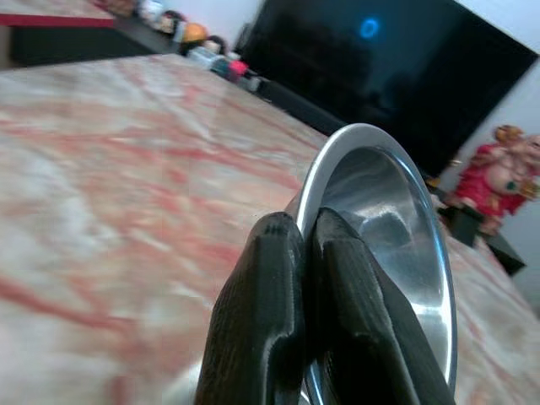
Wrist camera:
depth to pixel (159, 127) (meters) = 0.480
pixel (71, 271) z distance from camera (meters) = 0.245
Euclidean distance pixel (210, 136) to pixel (159, 127) (meters) = 0.085
range to pixel (183, 264) (meters) = 0.299
distance from camera to pixel (17, 219) (meters) = 0.257
farthest of pixel (147, 242) and pixel (210, 136) = pixel (210, 136)
pixel (302, 224) observed depth (meters) = 0.090
